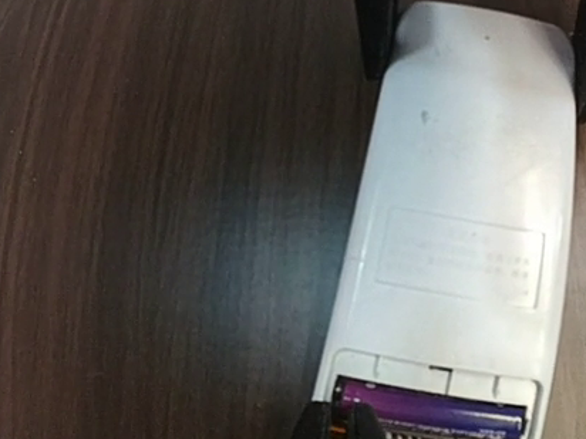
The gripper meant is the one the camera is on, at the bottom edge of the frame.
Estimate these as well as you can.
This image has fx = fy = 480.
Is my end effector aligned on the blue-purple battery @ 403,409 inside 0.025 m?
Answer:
Yes
